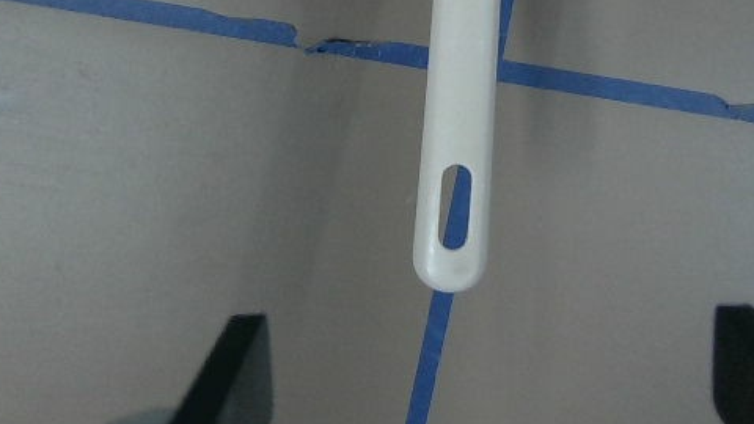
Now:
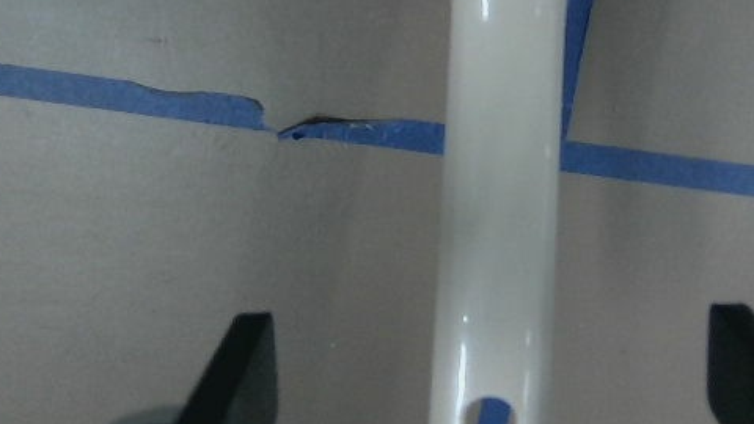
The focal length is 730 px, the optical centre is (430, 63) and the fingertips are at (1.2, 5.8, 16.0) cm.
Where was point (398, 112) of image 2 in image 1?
[389, 36]
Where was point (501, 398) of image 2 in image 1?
[466, 167]
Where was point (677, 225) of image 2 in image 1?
[577, 122]
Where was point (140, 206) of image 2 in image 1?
[204, 103]
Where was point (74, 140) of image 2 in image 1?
[160, 52]
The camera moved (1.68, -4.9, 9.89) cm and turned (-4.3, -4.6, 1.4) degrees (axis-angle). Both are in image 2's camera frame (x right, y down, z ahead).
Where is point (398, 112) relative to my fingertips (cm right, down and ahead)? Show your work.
Same point in image 1: (389, 36)
Lens distortion: small
Without the rotation = (389, 36) rotated by (4.3, 4.6, -1.4) degrees = (446, -19)
Shift in y = -19 - 112 = -131 px
Pixels from centre = -19 - 63 = -82 px
Depth = (focal length * move down - pixels from centre * move ahead) / shift = (730 * (-4.9) - (-82) * 9.89) / (-131) = (-3577 - (-810.98)) / (-131) = -2766.02 / (-131) = 21.1 cm
Right of the camera = (x - centre x) * depth / focal length = (398 - 430) * 21.1 / 730 = -0.9 cm
Down from the camera = (y - centre y) * depth / focal length = (112 - 63) * 21.1 / 730 = 1.4 cm
Offset = (right, down, depth) - fingertips = (-0.9, 1.4, 21.1) - (1.2, 5.8, 16.0) = (-2.1, -4.4, 5.1) cm
Would closing now pinch that exact spot? no
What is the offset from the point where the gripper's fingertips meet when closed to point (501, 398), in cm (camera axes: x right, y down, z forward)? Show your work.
Same point in image 1: (466, 167)
Lens distortion: small
Without the rotation = (466, 167) rotated by (4.3, 4.6, -1.4) degrees = (526, 110)
Shift in y = 110 - 398 = -288 px
Pixels from centre = 110 - 63 = 47 px
Depth = (focal length * move down - pixels from centre * move ahead) / shift = (730 * (-4.9) - 47 * 9.89) / (-288) = (-3577 - 464.83) / (-288) = -4041.83 / (-288) = 14.0 cm
Right of the camera = (x - centre x) * depth / focal length = (501 - 430) * 14.0 / 730 = 1.4 cm
Down from the camera = (y - centre y) * depth / focal length = (398 - 63) * 14.0 / 730 = 6.4 cm
Offset = (right, down, depth) - fingertips = (1.4, 6.4, 14.0) - (1.2, 5.8, 16.0) = (0.2, 0.6, -2.0) cm
Would closing now pinch that exact spot? yes
